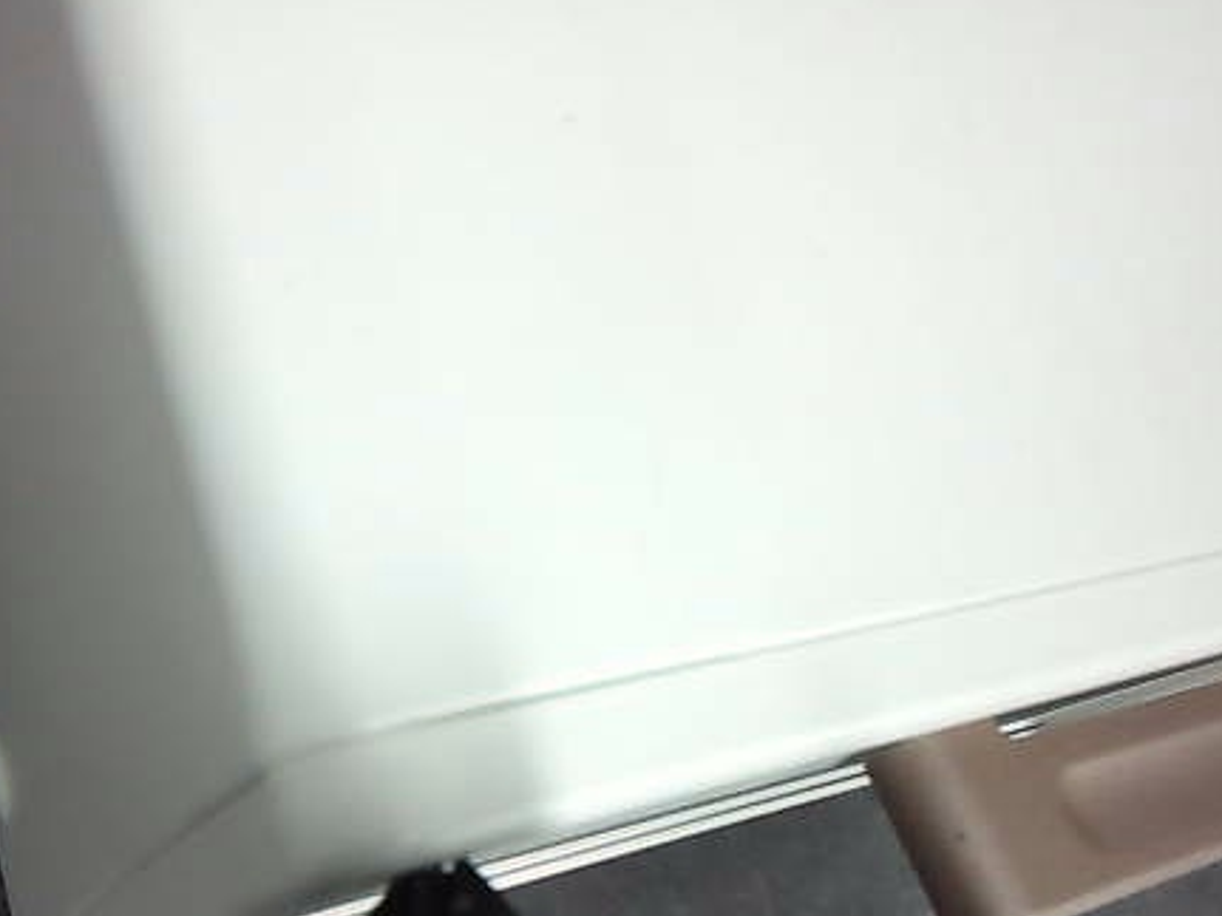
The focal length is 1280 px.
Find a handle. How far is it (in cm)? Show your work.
Position in the image: (1047, 826)
Edges: (1098, 714), (1150, 882)
Size in the image = sqrt((1150 - 1098)^2 + (882 - 714)^2) = 176 px
Actual size ≈ 2.3 cm
Distance = focal length * actual size / size in the image = 1280 * 2.3 / 176 = 16.7 cm
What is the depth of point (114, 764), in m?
0.182
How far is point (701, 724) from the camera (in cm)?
14.0
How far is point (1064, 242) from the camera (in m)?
0.183
